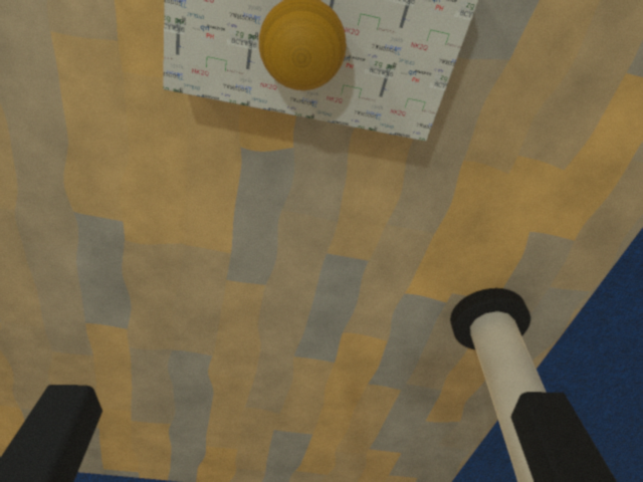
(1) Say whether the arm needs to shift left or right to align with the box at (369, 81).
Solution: right
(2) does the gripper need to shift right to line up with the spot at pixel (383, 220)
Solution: yes
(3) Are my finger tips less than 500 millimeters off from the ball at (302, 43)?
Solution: yes
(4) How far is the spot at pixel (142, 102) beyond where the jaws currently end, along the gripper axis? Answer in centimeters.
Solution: 35.3 centimeters
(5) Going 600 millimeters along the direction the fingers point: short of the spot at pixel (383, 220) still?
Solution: no
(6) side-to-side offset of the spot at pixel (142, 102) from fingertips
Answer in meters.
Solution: 0.153 meters left
